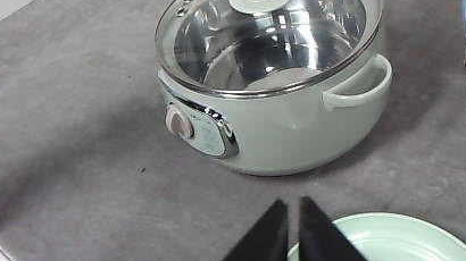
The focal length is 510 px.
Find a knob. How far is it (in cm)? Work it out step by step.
Pixel: (180, 125)
Edges: (165, 113), (192, 133)
Size in pixels = sqrt((192 - 165)^2 + (133 - 113)^2) = 34 px
True size ≈ 3.2 cm
Depth = focal length * true size / size in pixels = 510 * 3.2 / 34 = 48.0 cm
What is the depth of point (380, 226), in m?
0.475
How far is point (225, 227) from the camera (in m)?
0.522
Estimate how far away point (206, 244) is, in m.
0.511
